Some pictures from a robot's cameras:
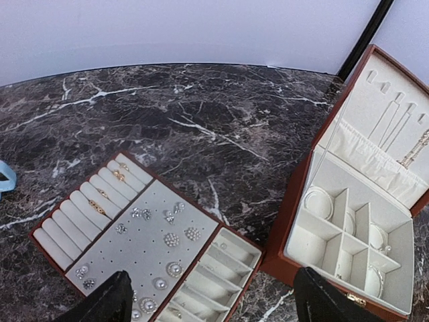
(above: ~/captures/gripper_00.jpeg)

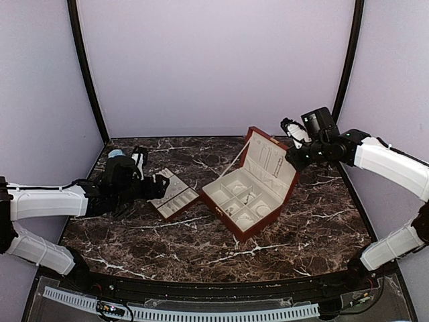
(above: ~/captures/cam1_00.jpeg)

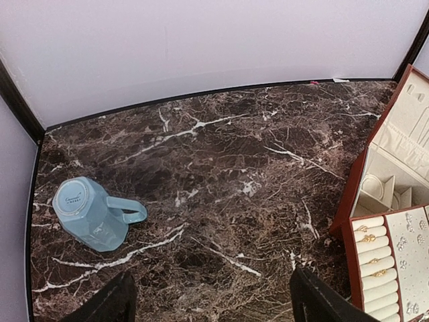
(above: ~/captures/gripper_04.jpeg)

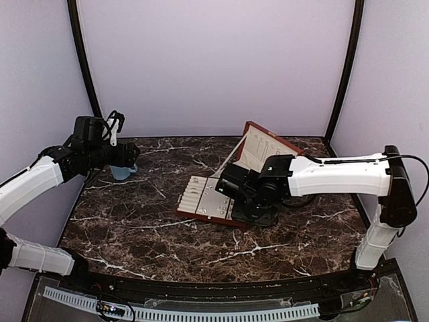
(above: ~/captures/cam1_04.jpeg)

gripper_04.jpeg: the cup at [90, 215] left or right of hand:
Left.
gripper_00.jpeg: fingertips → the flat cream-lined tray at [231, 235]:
15.1 centimeters.
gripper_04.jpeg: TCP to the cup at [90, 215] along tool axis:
12.9 centimeters.
